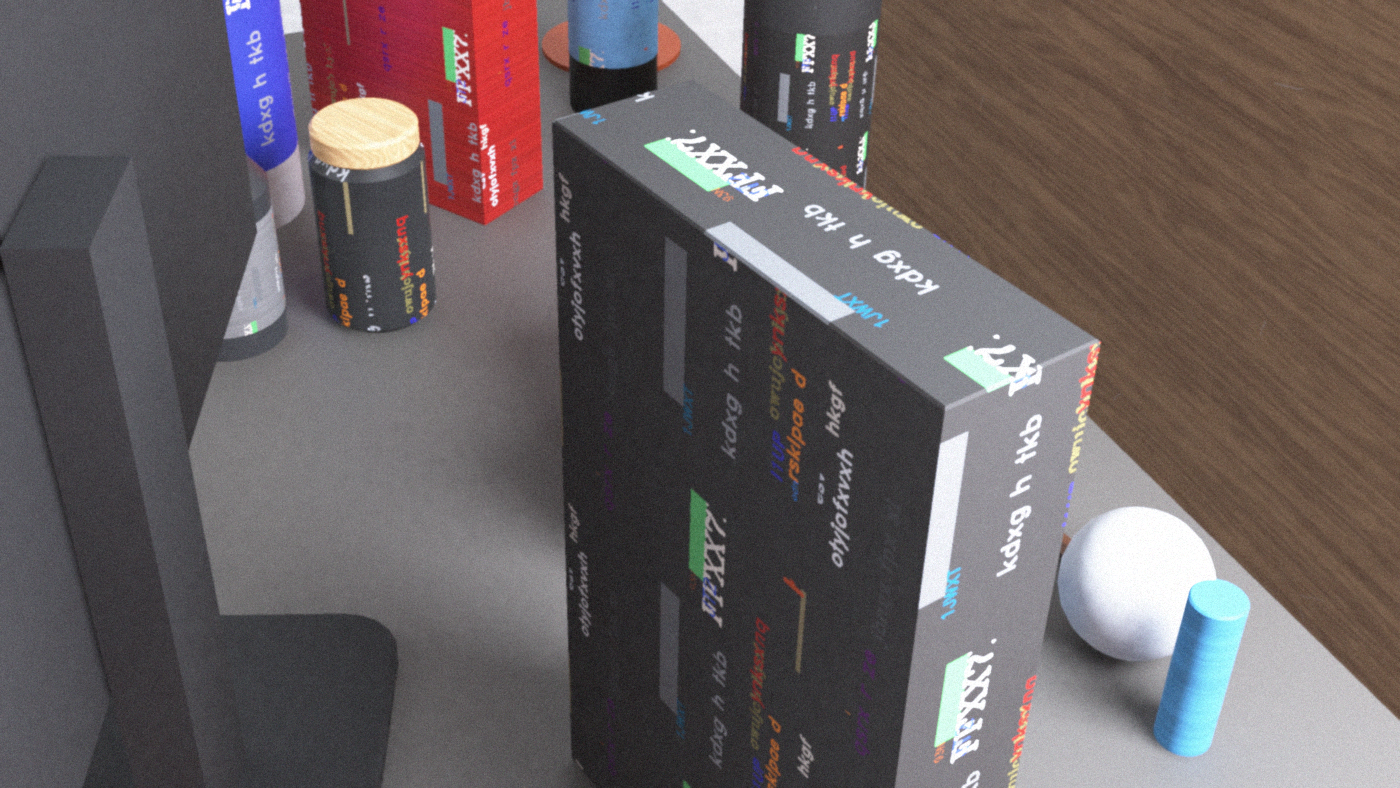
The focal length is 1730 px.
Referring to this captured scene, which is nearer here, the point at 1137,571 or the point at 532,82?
the point at 1137,571

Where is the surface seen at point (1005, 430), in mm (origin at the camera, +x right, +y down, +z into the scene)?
(78, 9, 440)

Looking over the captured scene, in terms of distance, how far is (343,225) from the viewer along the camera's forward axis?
2.984ft

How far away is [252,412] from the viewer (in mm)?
894

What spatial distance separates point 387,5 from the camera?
1.005 meters

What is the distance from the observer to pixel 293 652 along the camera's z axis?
0.741m

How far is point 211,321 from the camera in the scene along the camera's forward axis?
29.67 inches

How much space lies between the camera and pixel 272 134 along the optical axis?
1.011m

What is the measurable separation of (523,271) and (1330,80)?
0.478 metres

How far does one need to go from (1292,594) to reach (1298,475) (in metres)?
0.086

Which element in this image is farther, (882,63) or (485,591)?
(882,63)

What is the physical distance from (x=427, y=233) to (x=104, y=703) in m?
0.401

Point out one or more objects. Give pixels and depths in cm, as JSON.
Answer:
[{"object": "jar", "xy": [372, 214], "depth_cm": 90.4}, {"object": "ball", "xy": [1131, 581], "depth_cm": 72.2}]

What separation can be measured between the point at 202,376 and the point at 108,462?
0.204 m

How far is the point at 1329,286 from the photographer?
1.031m

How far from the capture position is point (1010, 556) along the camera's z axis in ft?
1.553

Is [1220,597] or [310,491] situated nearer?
[1220,597]

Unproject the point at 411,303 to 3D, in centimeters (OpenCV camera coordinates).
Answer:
(-15.8, -5.0, 94.6)
